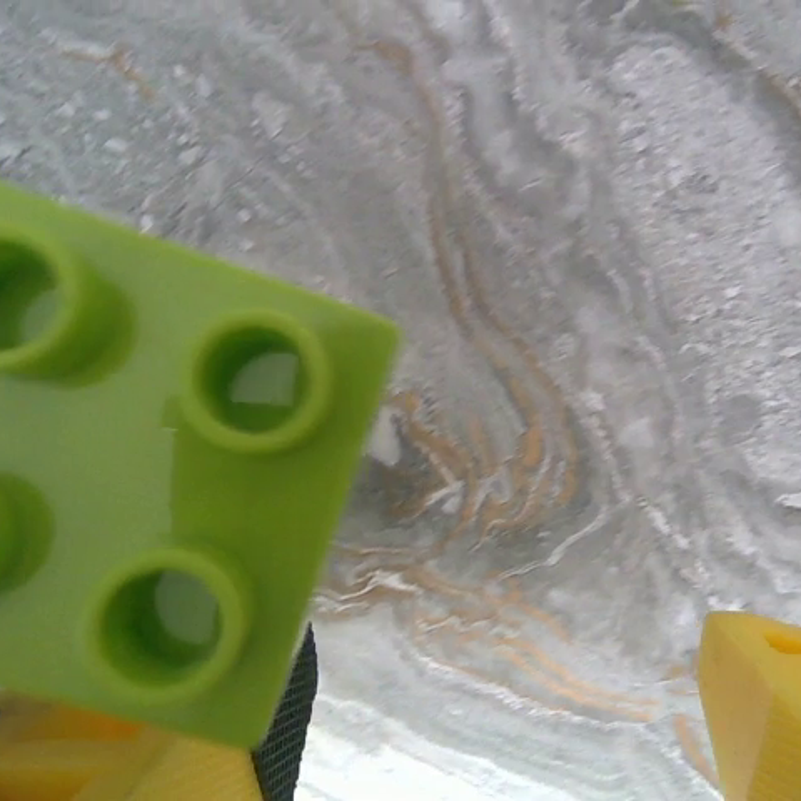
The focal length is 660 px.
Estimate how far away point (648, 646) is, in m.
0.16
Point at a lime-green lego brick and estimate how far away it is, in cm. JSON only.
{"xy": [137, 453], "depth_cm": 4.8}
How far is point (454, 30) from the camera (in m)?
0.17
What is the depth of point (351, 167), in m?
0.16
